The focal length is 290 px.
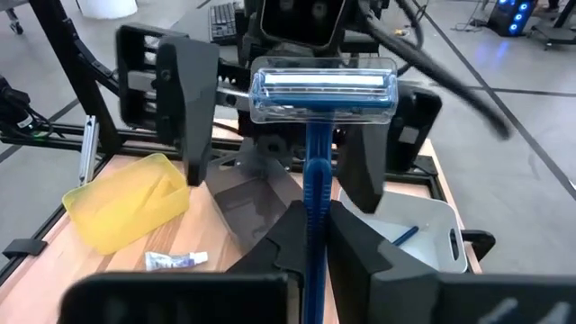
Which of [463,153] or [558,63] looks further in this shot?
[558,63]

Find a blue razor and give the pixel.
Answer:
(314, 117)

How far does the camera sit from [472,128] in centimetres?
234.7

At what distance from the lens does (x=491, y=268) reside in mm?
1451

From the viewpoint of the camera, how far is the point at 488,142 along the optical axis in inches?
87.11

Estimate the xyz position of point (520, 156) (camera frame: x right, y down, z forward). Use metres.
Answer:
(1.690, -0.055, 2.106)

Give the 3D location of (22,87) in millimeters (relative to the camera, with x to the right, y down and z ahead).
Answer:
(-2295, -658, 2514)

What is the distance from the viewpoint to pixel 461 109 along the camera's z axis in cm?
254.9

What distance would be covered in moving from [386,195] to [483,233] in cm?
17.9

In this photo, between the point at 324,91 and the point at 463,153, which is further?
the point at 463,153

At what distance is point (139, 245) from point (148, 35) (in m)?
0.459

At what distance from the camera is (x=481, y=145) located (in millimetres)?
2183

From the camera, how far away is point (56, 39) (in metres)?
0.510

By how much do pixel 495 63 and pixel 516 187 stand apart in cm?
207.0

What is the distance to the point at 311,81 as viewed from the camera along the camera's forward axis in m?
0.085

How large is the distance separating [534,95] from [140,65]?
358.4 centimetres

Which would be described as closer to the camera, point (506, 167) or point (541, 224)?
point (541, 224)

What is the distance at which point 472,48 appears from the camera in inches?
139.40
